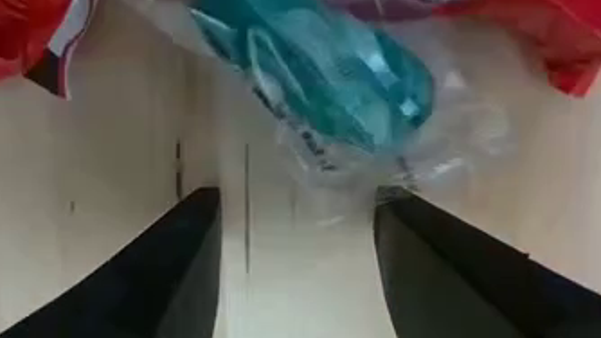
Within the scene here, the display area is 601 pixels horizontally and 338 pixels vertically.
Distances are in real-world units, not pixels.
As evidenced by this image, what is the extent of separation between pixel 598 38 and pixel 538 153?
1.06 inches

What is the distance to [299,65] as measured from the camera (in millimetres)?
84

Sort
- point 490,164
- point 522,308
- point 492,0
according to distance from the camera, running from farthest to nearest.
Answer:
1. point 490,164
2. point 492,0
3. point 522,308

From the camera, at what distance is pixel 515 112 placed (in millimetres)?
110

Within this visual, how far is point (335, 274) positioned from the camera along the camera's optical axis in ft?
0.377

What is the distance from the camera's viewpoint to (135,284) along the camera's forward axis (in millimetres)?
68

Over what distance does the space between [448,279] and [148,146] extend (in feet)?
0.182

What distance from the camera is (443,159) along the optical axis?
0.109m

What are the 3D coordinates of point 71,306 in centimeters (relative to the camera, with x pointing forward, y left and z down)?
(6.2, 2.5, 1.5)

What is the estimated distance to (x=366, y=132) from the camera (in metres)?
0.086

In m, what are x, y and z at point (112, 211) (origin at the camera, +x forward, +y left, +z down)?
(0.106, 0.035, 0.008)

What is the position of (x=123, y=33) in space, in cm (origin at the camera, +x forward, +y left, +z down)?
(9.7, 3.1, -2.3)

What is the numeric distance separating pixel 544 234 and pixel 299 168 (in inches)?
1.96

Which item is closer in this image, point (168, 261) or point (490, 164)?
point (168, 261)

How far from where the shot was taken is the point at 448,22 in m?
0.104

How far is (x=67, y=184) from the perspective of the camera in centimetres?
10.4

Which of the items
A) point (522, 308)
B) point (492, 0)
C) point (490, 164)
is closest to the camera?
point (522, 308)

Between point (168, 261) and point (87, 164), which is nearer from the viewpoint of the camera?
point (168, 261)

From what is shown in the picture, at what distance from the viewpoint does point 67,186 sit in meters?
0.104

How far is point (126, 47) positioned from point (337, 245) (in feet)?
0.175

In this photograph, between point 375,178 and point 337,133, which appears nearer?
point 337,133

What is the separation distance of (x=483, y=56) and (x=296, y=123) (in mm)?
40
